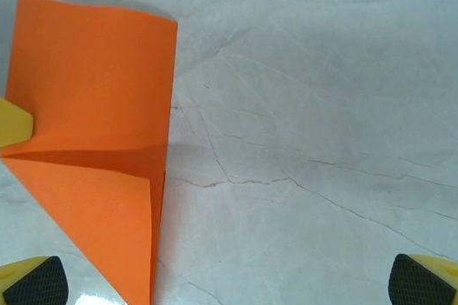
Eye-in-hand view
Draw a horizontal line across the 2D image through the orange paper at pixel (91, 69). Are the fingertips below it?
Yes.
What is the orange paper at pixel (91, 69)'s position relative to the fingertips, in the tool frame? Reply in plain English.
About 3.3 in to the left, 0.8 in up and 5.6 in forward.
